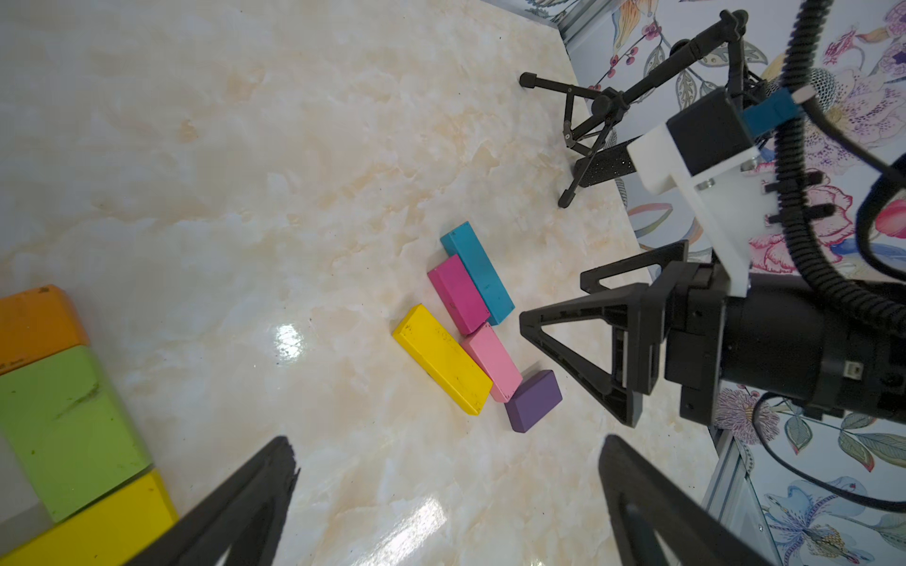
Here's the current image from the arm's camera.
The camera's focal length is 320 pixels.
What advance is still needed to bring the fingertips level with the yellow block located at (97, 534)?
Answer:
About 1.2 centimeters.
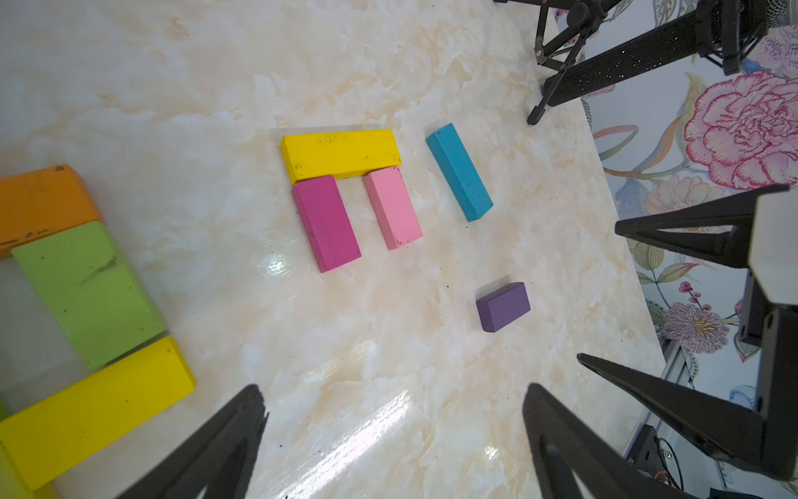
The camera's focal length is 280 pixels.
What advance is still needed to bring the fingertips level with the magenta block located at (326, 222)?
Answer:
About 11.6 centimeters.
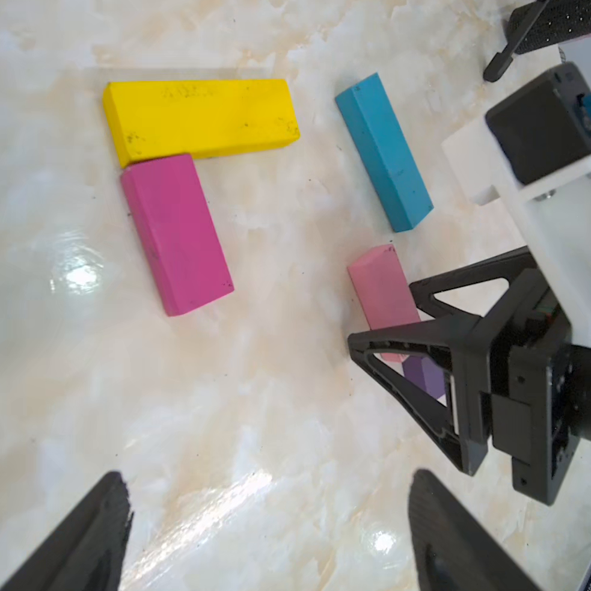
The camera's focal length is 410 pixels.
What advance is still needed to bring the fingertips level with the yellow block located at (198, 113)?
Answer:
About 12.3 centimeters.
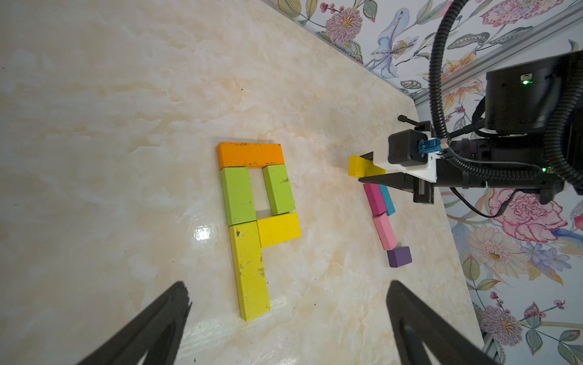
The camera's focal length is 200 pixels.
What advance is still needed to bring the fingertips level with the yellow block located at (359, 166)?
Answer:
About 21.4 centimeters.
